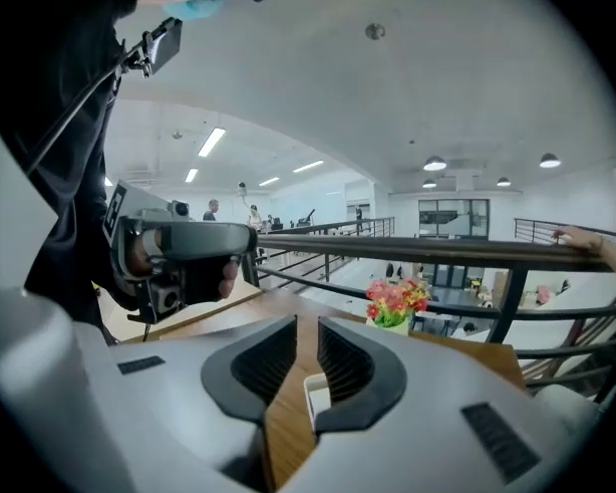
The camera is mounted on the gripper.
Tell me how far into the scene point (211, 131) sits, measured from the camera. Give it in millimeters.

It's roughly 2913 millimeters from the lens.

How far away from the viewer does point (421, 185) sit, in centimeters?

I'd estimate 550.4 centimeters.

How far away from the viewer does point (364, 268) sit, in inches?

Around 133.2 inches.

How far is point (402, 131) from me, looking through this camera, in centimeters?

Point (402, 131) sits about 298.0 centimeters away.

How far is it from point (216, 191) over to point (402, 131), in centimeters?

Estimated: 782.9 centimeters.

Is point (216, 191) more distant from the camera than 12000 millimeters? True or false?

false

